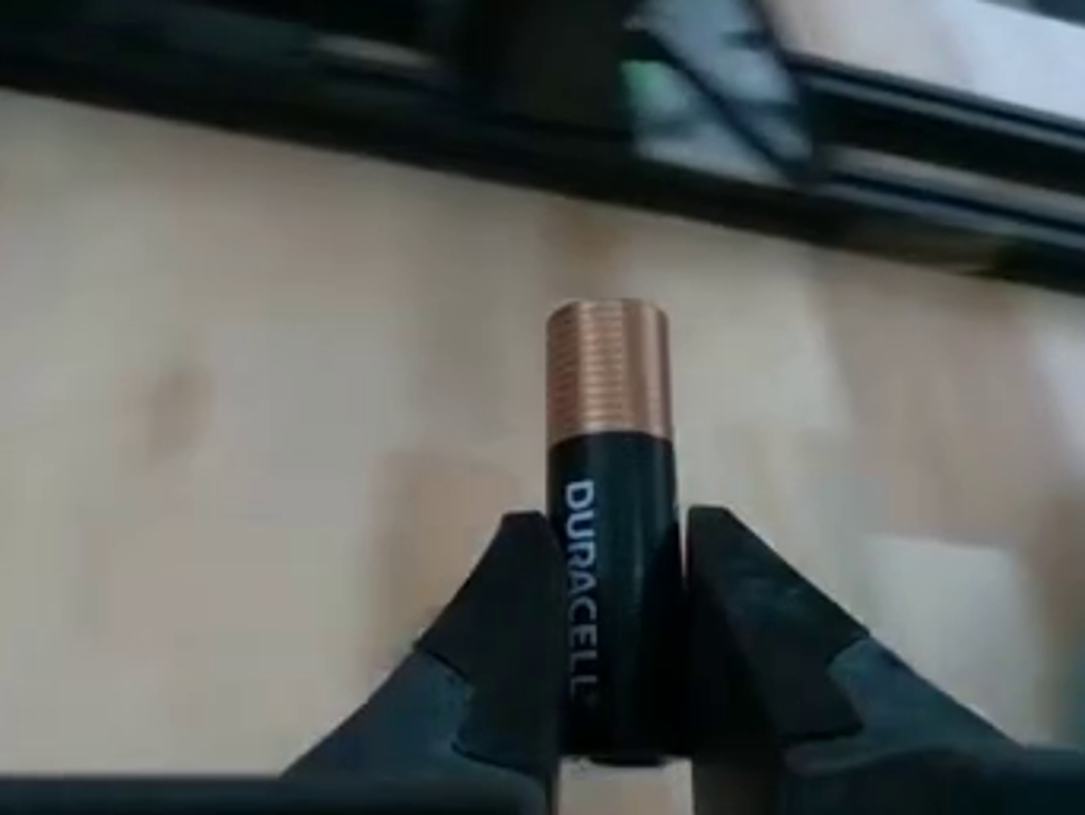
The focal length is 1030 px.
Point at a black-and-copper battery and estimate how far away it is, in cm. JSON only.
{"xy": [613, 512], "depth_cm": 9.9}
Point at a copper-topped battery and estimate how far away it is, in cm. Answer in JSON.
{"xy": [607, 334], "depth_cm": 11.2}
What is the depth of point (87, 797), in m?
0.036
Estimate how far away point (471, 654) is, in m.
0.074
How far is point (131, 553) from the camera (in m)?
0.213
